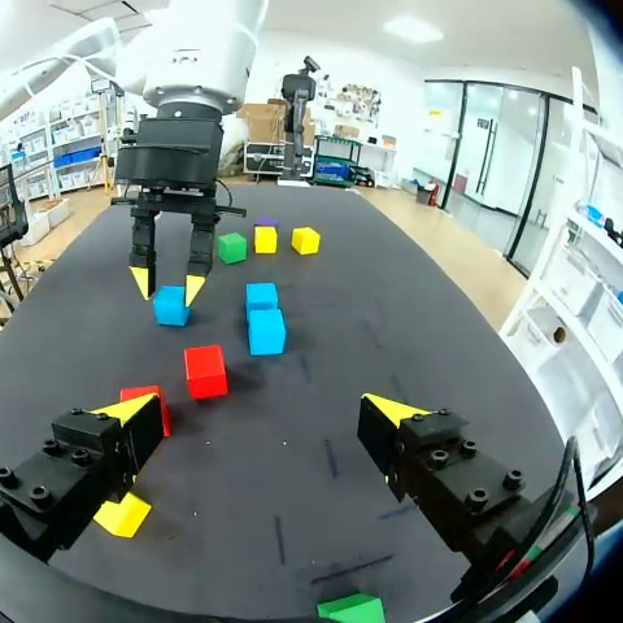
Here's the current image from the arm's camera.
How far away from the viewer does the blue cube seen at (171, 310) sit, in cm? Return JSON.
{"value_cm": 25.9}
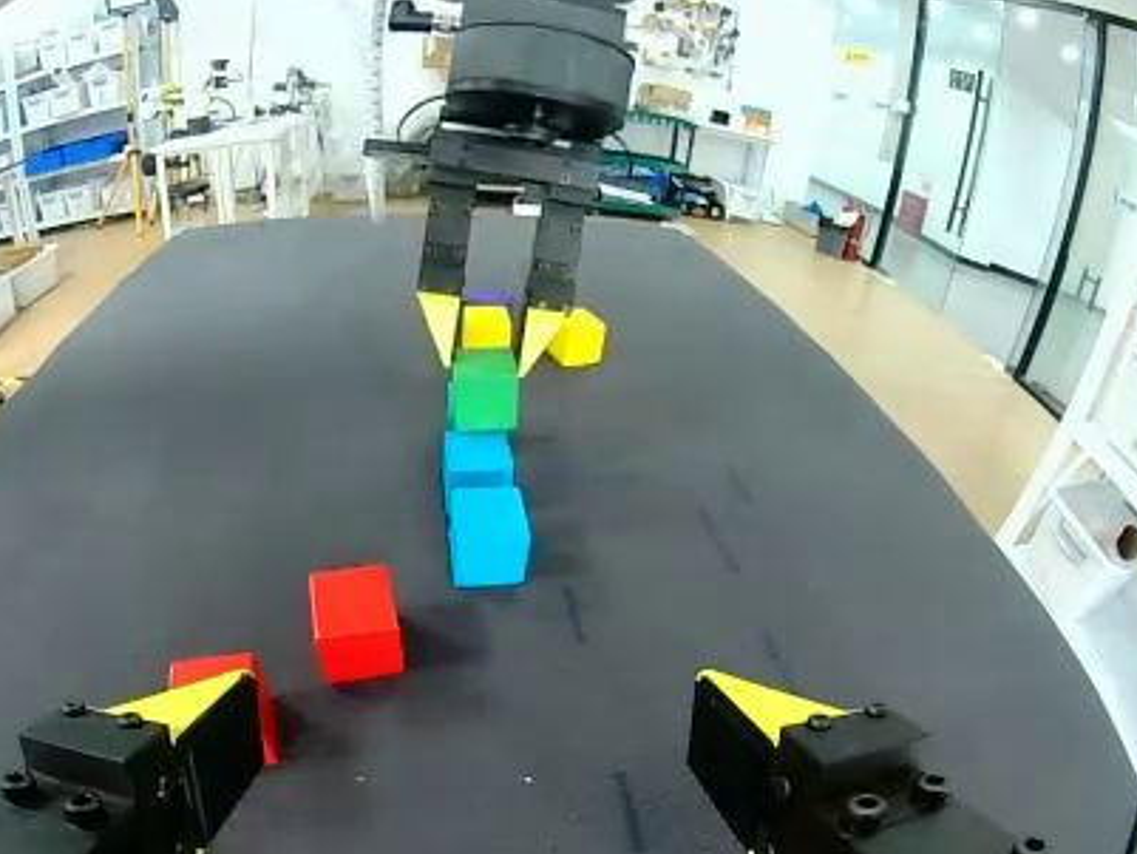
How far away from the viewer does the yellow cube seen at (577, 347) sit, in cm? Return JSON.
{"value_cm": 40.4}
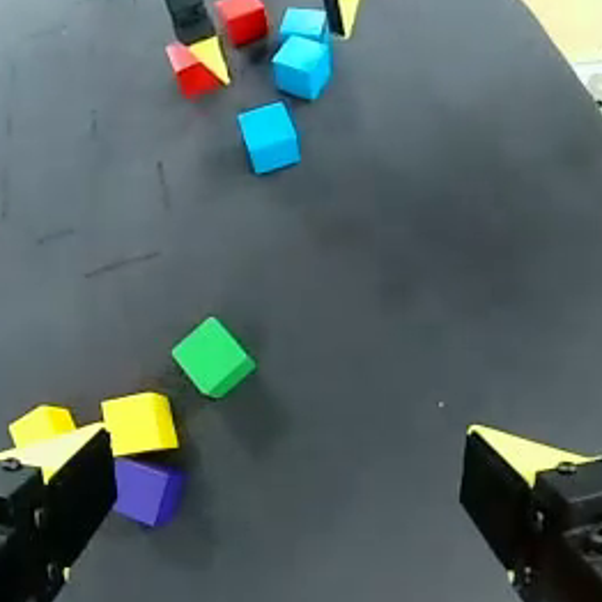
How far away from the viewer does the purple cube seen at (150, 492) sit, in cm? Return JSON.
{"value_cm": 22.2}
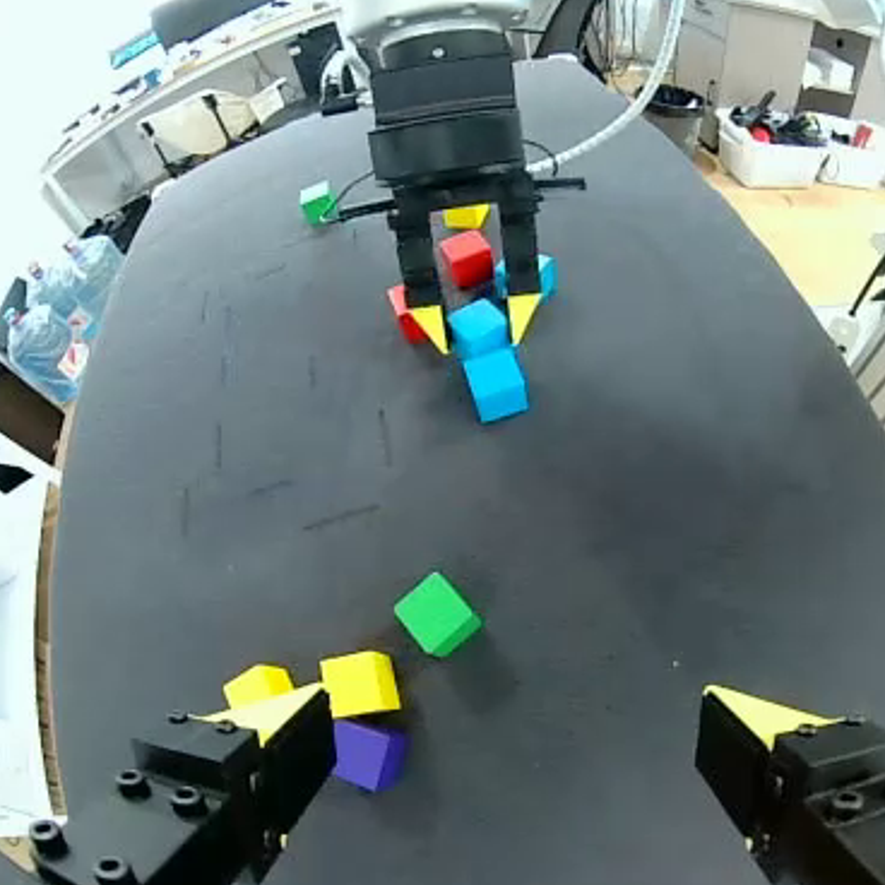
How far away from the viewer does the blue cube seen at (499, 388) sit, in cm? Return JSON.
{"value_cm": 28.9}
